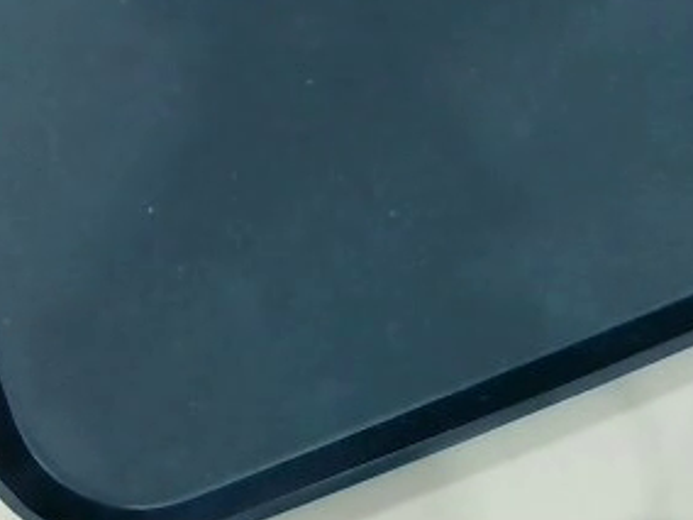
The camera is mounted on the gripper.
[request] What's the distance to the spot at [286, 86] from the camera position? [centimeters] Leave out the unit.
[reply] 28.9
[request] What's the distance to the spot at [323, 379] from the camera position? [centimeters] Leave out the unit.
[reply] 27.3
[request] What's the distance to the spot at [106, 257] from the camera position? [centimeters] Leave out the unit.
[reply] 28.2
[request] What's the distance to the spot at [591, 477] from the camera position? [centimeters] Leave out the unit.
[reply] 26.8
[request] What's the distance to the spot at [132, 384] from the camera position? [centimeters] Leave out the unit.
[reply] 27.5
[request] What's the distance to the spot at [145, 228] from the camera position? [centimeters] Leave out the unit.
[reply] 28.3
